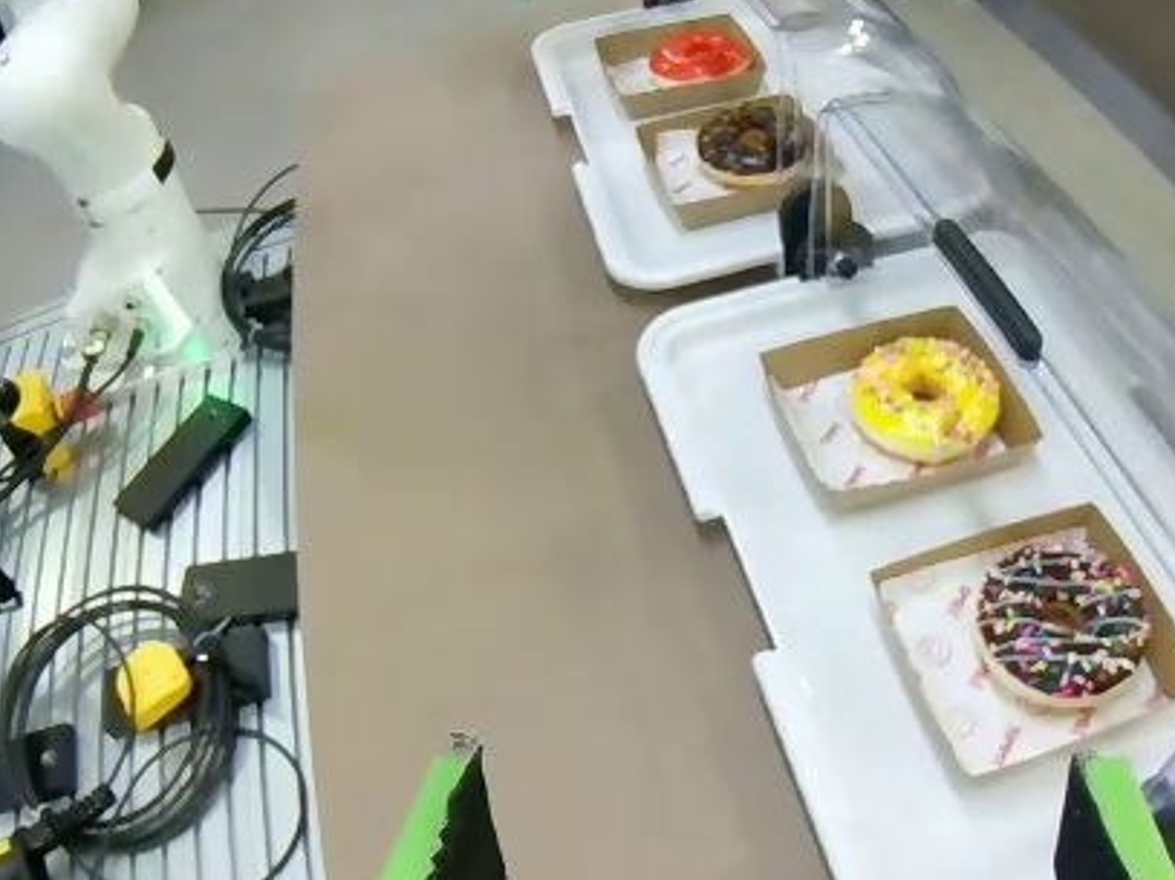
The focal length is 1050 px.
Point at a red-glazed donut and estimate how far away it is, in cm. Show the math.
Location: (697, 56)
Edges: (653, 54), (752, 54)
Apparent size = 752 - 653 = 99 px
True size: about 9.3 cm
Depth = focal length * true size / apparent size = 1050 * 9.3 / 99 = 98.6 cm
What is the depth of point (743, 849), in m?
0.506
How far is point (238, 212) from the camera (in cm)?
115.5
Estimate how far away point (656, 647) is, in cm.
58.3
